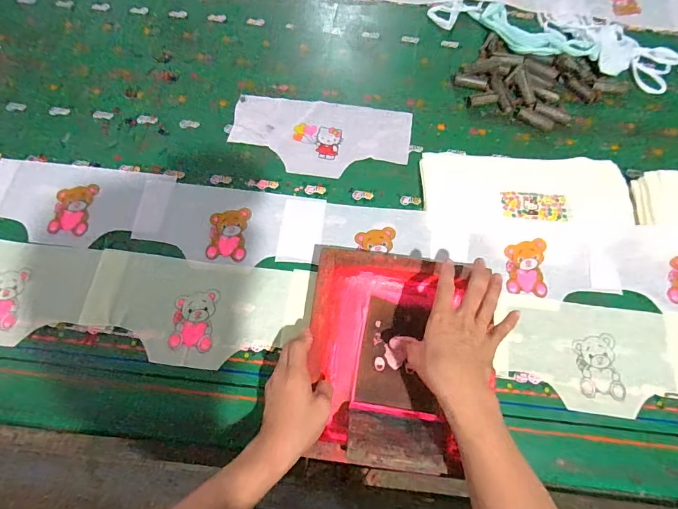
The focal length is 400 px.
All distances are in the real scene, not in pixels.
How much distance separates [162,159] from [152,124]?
0.07m

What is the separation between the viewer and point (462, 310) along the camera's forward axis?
0.46 metres

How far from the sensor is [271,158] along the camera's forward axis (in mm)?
656

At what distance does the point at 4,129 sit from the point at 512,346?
88.2cm

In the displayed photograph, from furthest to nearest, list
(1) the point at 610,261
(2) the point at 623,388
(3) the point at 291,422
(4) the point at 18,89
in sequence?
(4) the point at 18,89, (1) the point at 610,261, (2) the point at 623,388, (3) the point at 291,422

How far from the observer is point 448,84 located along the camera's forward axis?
71.6 centimetres

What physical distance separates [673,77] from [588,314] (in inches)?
20.26

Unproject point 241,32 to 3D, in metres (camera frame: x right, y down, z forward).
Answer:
(-0.186, -0.423, 0.758)

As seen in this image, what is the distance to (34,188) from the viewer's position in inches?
24.52

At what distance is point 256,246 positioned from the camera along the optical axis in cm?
60.0

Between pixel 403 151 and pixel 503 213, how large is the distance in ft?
0.63

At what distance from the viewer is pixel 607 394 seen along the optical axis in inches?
20.99

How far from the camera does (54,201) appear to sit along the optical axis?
614mm

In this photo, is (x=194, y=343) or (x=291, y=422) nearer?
(x=291, y=422)

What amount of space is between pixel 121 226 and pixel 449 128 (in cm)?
56.1

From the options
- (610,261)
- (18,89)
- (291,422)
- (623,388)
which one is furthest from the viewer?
(18,89)

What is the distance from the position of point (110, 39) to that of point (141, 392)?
0.65 meters

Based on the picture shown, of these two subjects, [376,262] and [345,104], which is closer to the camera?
[376,262]

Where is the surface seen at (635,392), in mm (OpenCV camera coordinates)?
(400, 186, 536)

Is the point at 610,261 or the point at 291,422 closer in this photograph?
the point at 291,422

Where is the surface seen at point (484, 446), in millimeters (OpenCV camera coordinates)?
(138, 182, 377)

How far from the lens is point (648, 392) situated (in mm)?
538

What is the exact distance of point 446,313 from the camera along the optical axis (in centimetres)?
45.9
